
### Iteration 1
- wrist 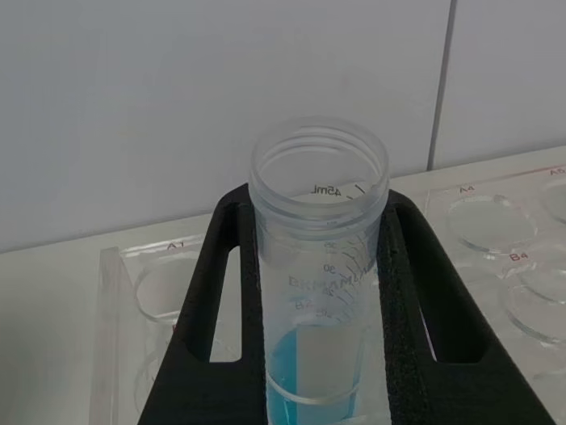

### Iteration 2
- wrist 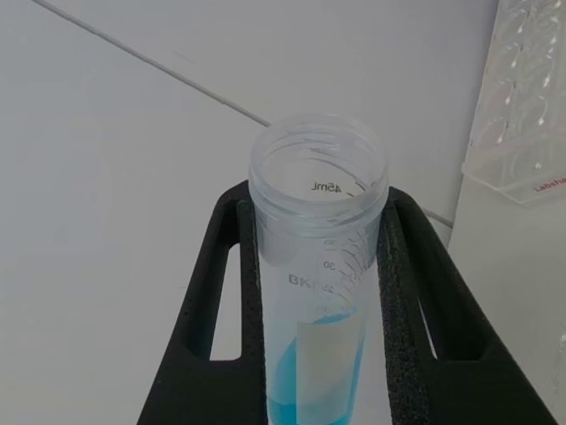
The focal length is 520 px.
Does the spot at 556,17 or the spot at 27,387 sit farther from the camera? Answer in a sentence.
Of the spot at 556,17 and the spot at 27,387, the one sitting further away is the spot at 556,17.
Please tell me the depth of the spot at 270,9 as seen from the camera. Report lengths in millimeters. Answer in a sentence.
The spot at 270,9 is at a depth of 485 mm.
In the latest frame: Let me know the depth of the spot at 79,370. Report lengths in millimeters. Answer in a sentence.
From where the picture was taken, the spot at 79,370 is about 353 mm away.
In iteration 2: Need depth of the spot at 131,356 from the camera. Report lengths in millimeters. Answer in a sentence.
The depth of the spot at 131,356 is 369 mm.
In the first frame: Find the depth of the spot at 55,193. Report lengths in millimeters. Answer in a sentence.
The spot at 55,193 has a depth from the camera of 282 mm.
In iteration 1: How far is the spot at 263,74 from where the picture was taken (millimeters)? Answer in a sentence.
From the look of it, the spot at 263,74 is 265 mm from the camera.
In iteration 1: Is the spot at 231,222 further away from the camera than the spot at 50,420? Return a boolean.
False
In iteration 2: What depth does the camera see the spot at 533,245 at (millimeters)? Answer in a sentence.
From the look of it, the spot at 533,245 is 403 mm from the camera.
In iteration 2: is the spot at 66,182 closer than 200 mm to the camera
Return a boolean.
False
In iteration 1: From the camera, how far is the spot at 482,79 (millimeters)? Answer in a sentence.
The camera sees the spot at 482,79 at a depth of 298 mm.
